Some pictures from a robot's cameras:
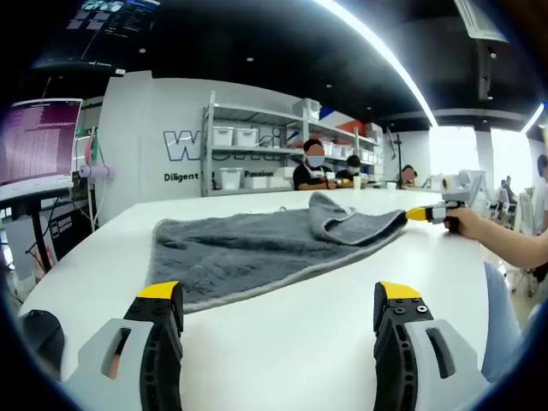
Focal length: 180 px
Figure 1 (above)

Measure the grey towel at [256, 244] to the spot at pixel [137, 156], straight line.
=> 268.2 centimetres
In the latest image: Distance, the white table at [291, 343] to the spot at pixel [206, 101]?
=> 315.4 centimetres
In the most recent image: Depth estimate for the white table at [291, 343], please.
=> 10.1 centimetres
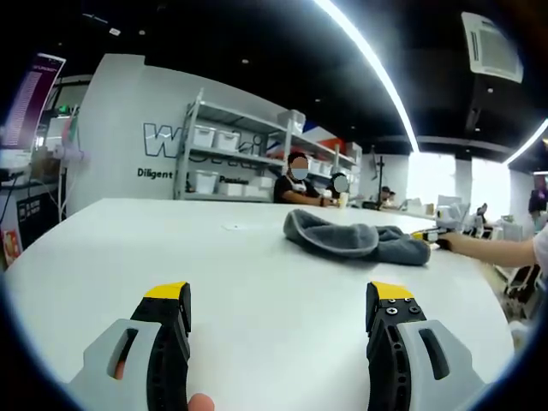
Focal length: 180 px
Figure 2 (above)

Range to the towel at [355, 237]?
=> 31.8 centimetres
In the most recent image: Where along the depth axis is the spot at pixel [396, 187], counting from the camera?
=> 510.2 centimetres
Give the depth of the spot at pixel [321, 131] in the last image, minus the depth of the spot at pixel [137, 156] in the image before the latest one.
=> 256.2 centimetres
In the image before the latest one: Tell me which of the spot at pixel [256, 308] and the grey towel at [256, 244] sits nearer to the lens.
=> the spot at pixel [256, 308]
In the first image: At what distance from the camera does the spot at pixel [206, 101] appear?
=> 244.2 centimetres
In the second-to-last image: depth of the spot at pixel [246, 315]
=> 13.0 centimetres
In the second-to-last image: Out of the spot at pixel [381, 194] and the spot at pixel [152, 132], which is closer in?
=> the spot at pixel [381, 194]
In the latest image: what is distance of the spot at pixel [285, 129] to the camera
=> 274.6 centimetres
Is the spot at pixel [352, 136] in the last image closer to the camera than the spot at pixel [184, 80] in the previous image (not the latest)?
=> no
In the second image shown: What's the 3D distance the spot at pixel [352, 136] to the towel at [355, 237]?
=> 561.4 centimetres
